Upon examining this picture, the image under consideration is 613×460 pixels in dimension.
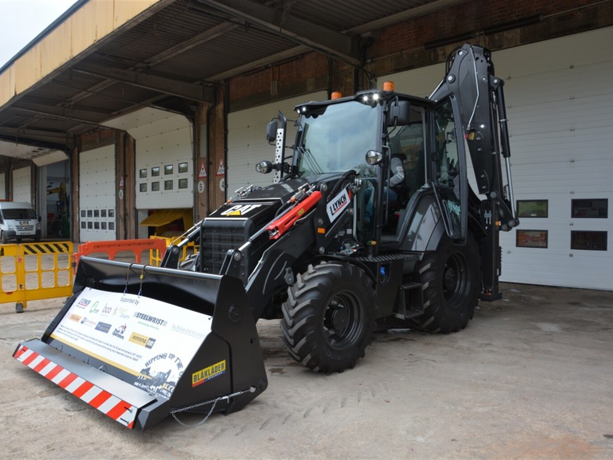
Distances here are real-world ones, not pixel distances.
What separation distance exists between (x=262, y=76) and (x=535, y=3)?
25.7 feet

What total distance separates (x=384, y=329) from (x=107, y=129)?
21.3 m

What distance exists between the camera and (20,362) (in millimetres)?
4952

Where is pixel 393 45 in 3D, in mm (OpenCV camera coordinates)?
(2047, -4330, 11886)

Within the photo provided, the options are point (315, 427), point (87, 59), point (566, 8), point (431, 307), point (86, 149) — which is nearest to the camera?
point (315, 427)

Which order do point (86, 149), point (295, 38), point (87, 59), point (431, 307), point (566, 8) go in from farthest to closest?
point (86, 149)
point (87, 59)
point (295, 38)
point (566, 8)
point (431, 307)

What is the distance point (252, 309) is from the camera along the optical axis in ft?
14.4

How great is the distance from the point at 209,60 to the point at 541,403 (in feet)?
43.1

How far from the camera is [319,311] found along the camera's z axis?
4.39 metres

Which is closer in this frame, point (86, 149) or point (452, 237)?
point (452, 237)

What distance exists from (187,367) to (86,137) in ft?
84.1

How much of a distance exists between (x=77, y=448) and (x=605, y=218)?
9.26 metres

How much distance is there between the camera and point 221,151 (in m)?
16.5

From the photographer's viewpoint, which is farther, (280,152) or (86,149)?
(86,149)

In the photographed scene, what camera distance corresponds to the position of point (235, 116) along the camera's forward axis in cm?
1600

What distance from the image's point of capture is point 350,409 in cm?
387

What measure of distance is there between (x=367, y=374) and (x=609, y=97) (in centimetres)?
756

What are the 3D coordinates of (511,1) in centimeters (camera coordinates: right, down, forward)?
(409, -457, 1009)

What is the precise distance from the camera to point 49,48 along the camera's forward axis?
1317 centimetres

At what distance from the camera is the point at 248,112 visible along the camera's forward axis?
15559 millimetres

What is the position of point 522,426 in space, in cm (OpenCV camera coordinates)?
(153, 138, 357)

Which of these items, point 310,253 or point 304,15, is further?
point 304,15

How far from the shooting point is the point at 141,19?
9882mm
